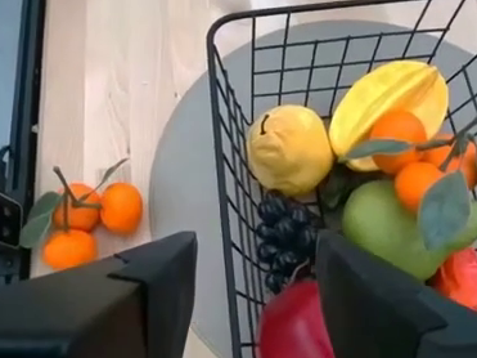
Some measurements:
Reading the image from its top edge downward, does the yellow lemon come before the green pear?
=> yes
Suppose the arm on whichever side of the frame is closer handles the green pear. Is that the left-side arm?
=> no
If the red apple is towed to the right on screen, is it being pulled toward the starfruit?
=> yes
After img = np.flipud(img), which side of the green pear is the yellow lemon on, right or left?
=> left
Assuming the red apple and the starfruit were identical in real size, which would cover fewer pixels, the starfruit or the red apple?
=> the starfruit
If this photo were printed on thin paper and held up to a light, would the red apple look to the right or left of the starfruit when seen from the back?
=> right
